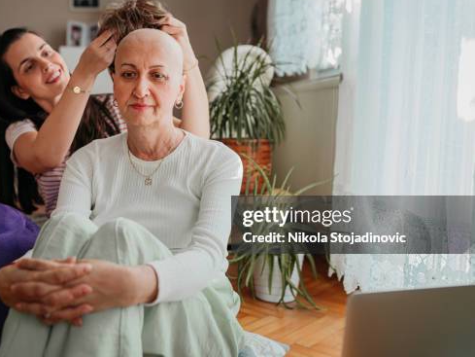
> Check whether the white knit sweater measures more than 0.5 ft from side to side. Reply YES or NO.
YES
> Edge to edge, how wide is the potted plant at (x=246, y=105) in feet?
1.2
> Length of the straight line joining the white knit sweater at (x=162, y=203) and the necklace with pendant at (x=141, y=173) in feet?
0.3
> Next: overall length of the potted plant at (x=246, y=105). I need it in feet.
1.9
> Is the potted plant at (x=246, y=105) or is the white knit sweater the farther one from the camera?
potted plant
